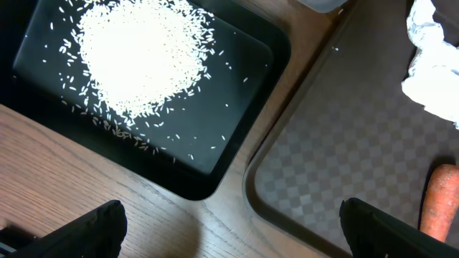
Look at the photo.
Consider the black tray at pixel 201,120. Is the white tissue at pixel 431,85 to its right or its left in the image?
Right.
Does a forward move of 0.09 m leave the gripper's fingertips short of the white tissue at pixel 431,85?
Yes.
